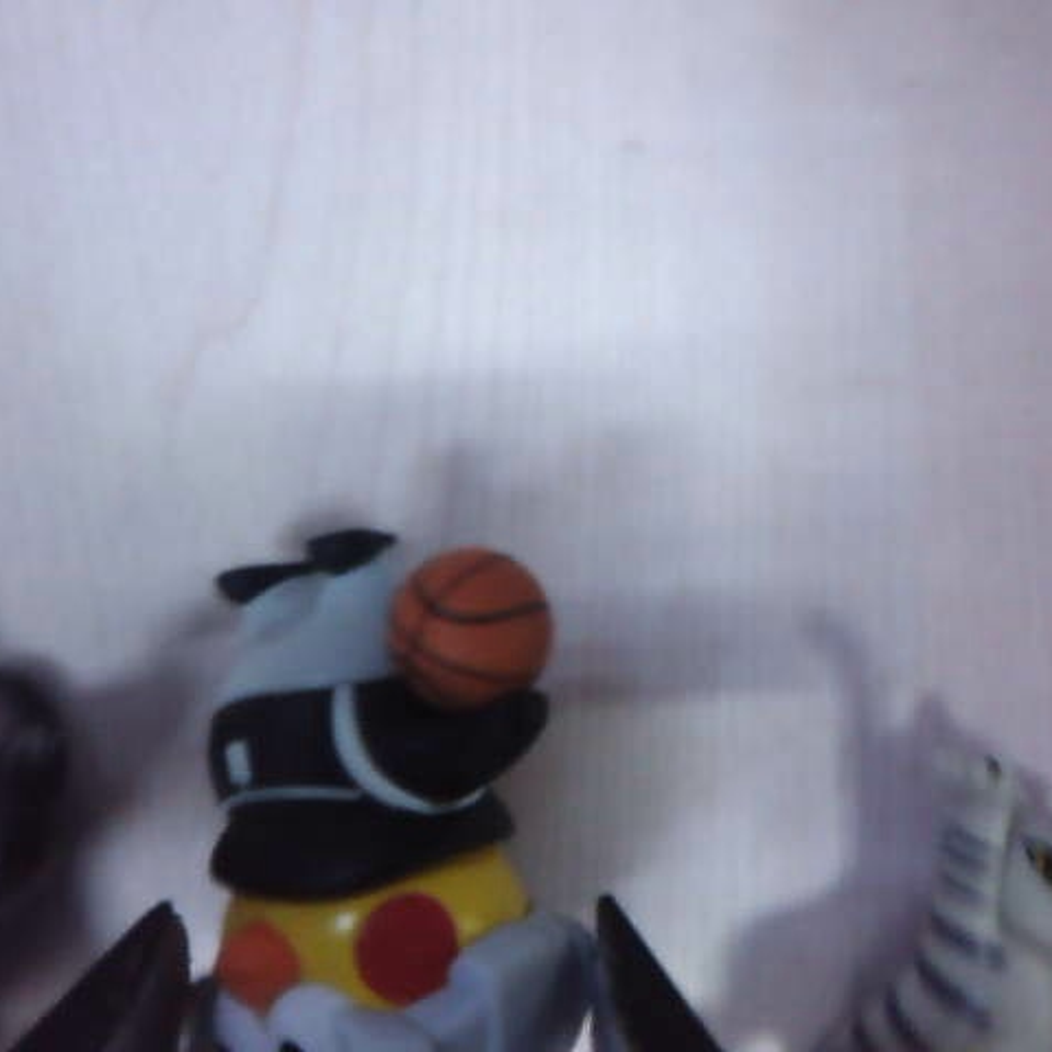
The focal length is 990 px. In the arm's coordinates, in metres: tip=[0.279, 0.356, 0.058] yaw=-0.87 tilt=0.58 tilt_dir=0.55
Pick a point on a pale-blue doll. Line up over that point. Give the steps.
Pale-blue doll: pixel (371, 814)
Spot straight below the gripper: (395, 910)
Offset right in the picture ≈ -0.002 m
Offset up in the picture ≈ 0.011 m
Picture right, in the arm's axes = (cos(yaw), sin(yaw)) = (cos(-0.87), sin(-0.87)) = (0.645, -0.764)
Picture up, in the arm's axes = (-sin(yaw), cos(yaw)) = (0.764, 0.645)
Move = offset right × picture right + offset up × picture up = -0.002 × (0.645, -0.764) + 0.011 × (0.764, 0.645) = (0.007, 0.009) m
New position = tip + move = (0.279, 0.356) + (0.007, 0.009) = (0.286, 0.365) m
Distance to move = √(0.007² + 0.009²) = 0.011 m
Lined up to begin with (within 0.02 m)? 0.011 < 0.02, so yes
